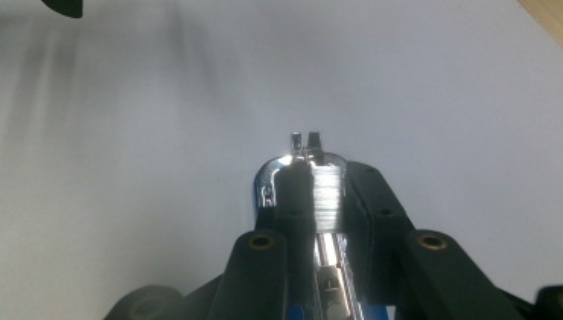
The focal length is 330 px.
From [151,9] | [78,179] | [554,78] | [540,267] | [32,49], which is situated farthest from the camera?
[151,9]

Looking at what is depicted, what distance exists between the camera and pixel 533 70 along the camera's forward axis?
24.7 centimetres

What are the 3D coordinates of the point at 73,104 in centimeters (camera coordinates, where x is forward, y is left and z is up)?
(23.7, 14.4, 3.9)

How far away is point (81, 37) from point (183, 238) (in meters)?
0.21

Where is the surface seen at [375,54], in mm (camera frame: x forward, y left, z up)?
(263, -75, 85)

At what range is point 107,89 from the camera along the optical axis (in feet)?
0.81

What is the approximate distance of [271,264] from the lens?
6.2 centimetres

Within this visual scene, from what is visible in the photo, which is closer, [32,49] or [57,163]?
[57,163]

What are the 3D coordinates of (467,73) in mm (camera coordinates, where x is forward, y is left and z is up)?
(247, -143, 66)

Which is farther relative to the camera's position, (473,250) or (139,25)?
(139,25)

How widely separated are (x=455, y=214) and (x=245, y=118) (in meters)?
0.14

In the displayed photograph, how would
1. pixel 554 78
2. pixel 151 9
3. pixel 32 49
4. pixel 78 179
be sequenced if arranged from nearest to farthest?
pixel 78 179, pixel 554 78, pixel 32 49, pixel 151 9

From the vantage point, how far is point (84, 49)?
27.3cm

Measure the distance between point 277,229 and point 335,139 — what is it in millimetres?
145

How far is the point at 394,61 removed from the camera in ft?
0.84

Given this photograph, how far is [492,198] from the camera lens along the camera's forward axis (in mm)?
185

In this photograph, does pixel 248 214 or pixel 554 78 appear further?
pixel 554 78

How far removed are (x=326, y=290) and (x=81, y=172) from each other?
0.17m

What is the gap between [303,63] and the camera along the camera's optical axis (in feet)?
0.84

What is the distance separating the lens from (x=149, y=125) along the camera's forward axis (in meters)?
0.22

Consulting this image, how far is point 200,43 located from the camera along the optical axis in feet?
0.90

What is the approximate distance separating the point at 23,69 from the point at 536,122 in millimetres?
375

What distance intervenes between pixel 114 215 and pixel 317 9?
0.778 feet
